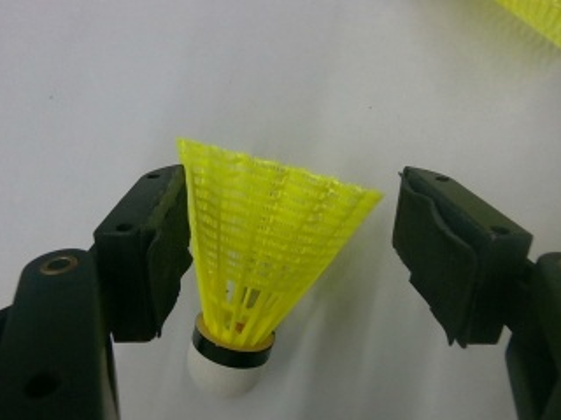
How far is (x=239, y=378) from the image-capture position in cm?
11.1

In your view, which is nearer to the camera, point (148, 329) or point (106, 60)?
point (148, 329)

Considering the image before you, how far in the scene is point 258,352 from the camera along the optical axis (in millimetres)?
106

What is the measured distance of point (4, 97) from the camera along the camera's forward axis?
18.6 centimetres

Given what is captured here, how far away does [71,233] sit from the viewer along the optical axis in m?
0.165

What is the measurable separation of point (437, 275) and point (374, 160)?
0.220 ft

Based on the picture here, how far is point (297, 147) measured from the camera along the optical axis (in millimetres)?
153

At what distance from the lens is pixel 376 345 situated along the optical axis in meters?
0.134

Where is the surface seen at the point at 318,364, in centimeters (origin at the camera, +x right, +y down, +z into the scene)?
(1.3, 5.6, 13.7)

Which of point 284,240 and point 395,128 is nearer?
point 284,240

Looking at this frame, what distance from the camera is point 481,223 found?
0.078m

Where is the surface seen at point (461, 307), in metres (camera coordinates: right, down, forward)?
(0.037, 0.020, 0.080)

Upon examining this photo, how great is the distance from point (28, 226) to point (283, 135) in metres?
0.123

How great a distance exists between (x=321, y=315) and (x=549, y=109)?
0.110 metres

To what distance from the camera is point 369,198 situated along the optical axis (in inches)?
3.91

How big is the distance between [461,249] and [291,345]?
0.081m

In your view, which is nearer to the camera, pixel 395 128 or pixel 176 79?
pixel 395 128

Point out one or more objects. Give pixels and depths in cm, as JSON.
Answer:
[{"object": "shuttlecock", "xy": [262, 254], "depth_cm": 9.9}]
